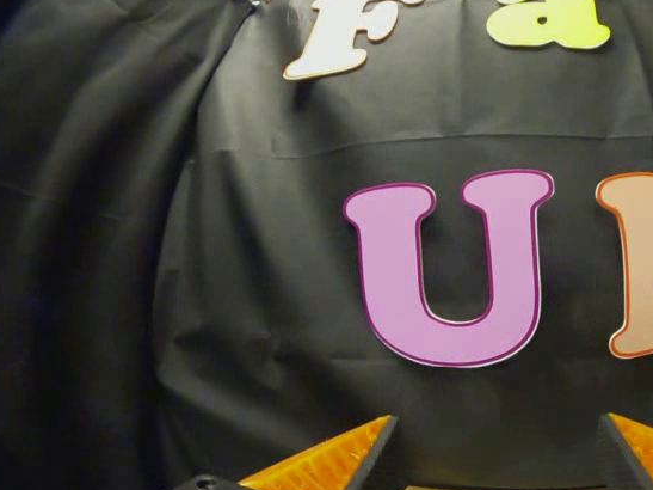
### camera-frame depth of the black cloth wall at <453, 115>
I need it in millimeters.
559

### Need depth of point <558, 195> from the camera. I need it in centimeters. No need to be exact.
46

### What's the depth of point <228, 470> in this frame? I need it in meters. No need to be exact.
0.61

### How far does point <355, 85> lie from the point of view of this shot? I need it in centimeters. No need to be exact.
65

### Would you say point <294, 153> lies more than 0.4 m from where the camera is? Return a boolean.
true

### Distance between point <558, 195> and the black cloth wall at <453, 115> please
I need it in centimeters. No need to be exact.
23

